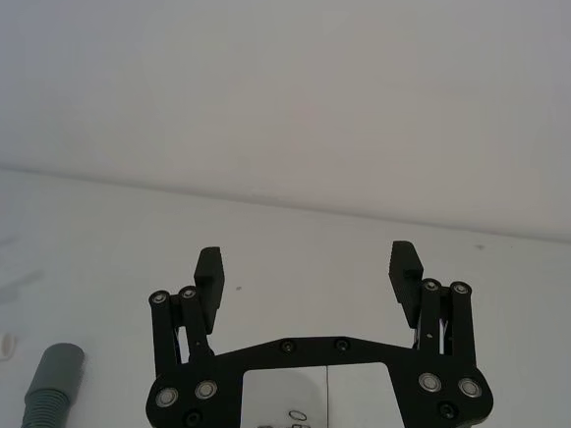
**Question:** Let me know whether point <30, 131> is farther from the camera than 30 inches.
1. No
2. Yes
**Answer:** 1

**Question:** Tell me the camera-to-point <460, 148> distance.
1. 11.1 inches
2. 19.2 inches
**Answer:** 2

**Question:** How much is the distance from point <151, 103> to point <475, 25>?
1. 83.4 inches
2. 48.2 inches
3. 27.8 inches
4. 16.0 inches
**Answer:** 4

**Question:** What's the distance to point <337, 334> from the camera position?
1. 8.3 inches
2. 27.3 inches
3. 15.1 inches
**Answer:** 3

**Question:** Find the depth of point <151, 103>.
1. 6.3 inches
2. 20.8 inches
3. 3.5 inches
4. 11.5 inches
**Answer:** 2

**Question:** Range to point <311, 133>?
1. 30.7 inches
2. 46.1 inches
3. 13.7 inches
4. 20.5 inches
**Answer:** 4

